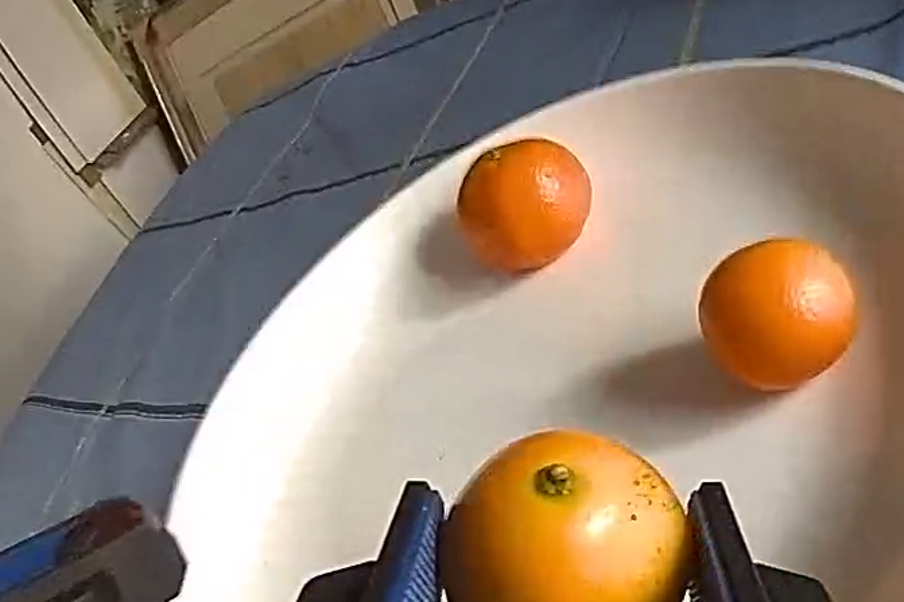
**Question:** Is the orange-red fruit at 780,311 more than 0.7 inches wide, edge to edge? Answer yes or no.
**Answer:** Yes.

**Question:** Can you tell how far the orange-red fruit at 780,311 is from the camera in inches?
**Answer:** The camera's distance to the orange-red fruit at 780,311 comes out to 7.1 inches.

**Question:** Need depth of the white plate from the camera. I need it in inches.
**Answer:** The photo places the white plate at a depth of 11.5 inches.

